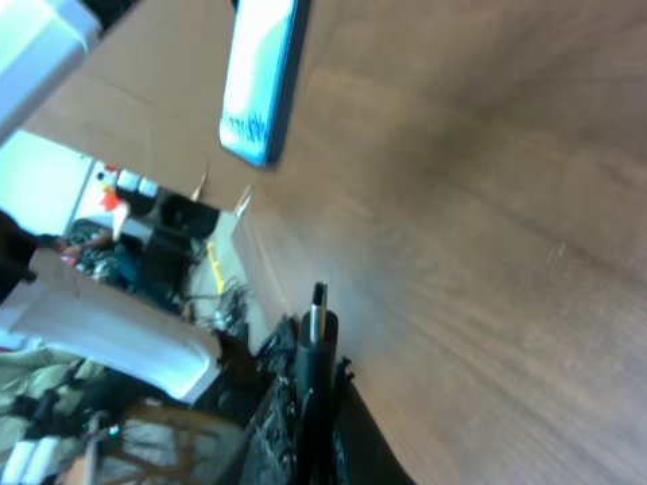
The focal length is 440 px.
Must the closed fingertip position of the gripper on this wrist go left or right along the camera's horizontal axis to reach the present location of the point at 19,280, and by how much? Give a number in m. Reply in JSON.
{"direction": "left", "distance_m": 0.231}

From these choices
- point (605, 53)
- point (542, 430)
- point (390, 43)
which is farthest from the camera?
point (390, 43)

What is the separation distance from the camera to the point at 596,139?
0.36 meters

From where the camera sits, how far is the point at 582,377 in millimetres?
312

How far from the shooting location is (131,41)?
2.575 feet

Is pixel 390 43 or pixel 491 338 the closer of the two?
pixel 491 338

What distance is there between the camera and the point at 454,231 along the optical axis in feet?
1.50

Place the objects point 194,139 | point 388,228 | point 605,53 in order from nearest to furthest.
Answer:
point 605,53 < point 388,228 < point 194,139

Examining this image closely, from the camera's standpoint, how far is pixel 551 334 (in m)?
0.34

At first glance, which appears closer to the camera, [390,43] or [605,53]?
[605,53]

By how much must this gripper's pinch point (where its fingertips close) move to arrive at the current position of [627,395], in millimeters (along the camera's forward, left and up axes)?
(192, -201, -67)

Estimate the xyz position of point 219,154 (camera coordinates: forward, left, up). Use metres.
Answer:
(0.931, 0.222, 0.188)

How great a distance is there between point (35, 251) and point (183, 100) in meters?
0.58

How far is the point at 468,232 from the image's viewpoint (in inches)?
17.35

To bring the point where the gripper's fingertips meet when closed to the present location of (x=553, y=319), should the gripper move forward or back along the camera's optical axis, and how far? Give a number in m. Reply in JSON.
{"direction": "forward", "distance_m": 0.247}

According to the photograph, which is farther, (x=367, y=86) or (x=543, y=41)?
(x=367, y=86)

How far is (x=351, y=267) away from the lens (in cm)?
58.7

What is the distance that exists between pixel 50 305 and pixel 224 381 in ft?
0.61

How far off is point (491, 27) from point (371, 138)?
0.21 meters

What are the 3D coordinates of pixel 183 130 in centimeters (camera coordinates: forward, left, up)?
(88.5, 28.2, 22.8)

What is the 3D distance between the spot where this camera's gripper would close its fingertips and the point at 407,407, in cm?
37.4

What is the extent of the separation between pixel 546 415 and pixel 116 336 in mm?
366

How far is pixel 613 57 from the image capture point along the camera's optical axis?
36.7 centimetres

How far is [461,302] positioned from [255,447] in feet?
1.27

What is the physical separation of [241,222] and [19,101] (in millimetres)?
698

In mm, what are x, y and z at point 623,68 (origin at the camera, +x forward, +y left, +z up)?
(358, -249, 145)

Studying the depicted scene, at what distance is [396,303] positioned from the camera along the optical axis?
494 mm
